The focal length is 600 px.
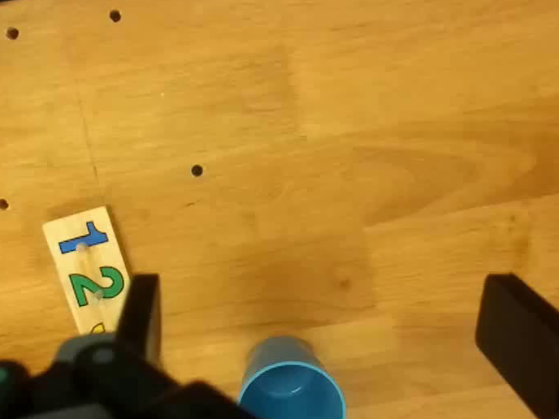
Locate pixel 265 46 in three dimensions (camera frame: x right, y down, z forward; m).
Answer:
(-0.012, -0.123, 0.456)

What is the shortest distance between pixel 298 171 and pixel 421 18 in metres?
0.144

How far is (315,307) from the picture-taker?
0.488 meters

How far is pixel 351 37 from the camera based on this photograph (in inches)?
18.11

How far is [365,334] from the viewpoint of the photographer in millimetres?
494

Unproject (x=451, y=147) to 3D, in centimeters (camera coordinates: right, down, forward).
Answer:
(13.1, -4.7, 47.7)

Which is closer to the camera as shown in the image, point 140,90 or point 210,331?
point 140,90

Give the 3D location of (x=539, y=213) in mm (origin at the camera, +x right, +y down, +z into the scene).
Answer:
(202, 4, 490)

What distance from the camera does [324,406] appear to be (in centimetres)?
45.6

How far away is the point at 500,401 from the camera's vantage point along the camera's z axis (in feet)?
1.673

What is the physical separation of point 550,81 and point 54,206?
392 millimetres

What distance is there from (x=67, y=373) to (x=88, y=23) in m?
0.390

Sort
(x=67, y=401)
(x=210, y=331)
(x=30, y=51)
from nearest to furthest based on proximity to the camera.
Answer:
(x=67, y=401) < (x=30, y=51) < (x=210, y=331)

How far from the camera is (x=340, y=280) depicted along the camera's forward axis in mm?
486

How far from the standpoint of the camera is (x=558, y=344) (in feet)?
0.435

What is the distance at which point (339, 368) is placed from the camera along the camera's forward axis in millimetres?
497

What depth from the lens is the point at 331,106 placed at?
0.466 metres

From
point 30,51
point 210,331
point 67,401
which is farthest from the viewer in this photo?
point 210,331

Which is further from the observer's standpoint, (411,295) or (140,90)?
(411,295)

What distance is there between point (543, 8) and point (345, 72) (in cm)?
15.0

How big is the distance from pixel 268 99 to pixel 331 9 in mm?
80

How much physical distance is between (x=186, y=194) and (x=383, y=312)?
0.186 meters

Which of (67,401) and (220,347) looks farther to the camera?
(220,347)
